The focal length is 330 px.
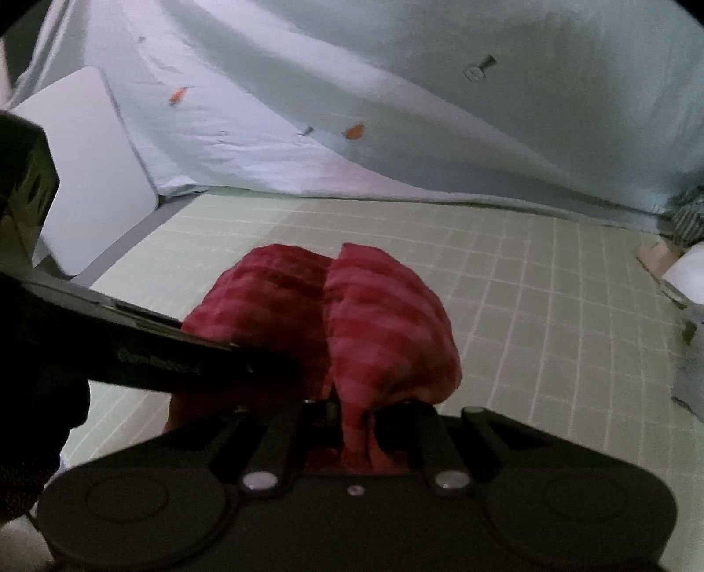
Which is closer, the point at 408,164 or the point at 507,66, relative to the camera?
the point at 507,66

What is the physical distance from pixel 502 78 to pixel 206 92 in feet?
2.00

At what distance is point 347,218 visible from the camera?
0.53 metres

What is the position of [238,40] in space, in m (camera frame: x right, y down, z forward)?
(-0.229, -0.497, 0.437)

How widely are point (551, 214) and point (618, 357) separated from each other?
0.28 m

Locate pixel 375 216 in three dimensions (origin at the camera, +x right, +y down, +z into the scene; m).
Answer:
(0.028, -0.140, 0.518)

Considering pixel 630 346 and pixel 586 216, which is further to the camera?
pixel 586 216

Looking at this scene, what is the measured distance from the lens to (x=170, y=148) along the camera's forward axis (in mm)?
710

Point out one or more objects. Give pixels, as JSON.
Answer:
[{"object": "white board", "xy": [83, 167]}]

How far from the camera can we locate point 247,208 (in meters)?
0.65

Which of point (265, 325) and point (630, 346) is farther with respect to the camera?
point (630, 346)

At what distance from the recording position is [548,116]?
1.111 feet

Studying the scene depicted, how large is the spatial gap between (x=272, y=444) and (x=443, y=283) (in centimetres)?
33.7

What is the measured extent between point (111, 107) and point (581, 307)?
4.041ft

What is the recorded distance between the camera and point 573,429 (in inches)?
8.50

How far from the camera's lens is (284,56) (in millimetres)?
440

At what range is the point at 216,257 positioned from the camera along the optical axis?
1.708 feet

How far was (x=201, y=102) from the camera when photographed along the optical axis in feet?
1.91
